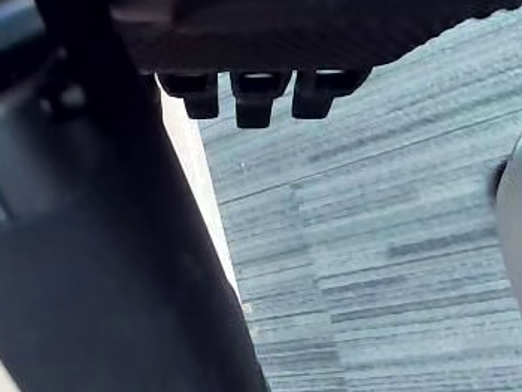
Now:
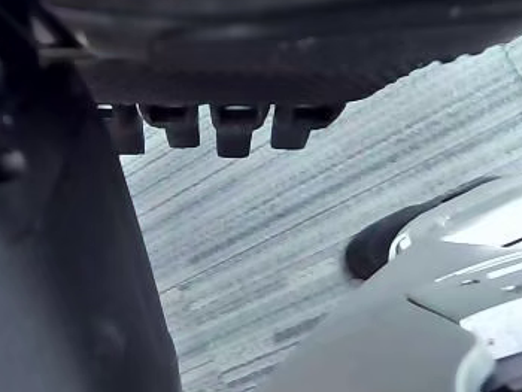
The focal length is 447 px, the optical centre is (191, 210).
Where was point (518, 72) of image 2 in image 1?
out of view
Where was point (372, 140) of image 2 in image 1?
out of view
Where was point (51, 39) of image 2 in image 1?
moved
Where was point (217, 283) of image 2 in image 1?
[334, 186]
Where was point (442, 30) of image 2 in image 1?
on the gripper
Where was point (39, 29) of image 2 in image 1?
moved
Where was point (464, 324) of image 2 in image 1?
out of view
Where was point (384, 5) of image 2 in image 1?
on the gripper
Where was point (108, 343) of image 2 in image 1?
on the gripper
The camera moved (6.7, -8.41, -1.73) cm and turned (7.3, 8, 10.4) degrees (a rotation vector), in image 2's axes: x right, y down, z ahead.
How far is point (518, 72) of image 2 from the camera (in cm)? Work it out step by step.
In image 1: out of view, so can't triangulate
Depth ≈ 50.7 cm
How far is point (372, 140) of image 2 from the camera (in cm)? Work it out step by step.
In image 1: out of view, so can't triangulate
Depth ≈ 55.9 cm
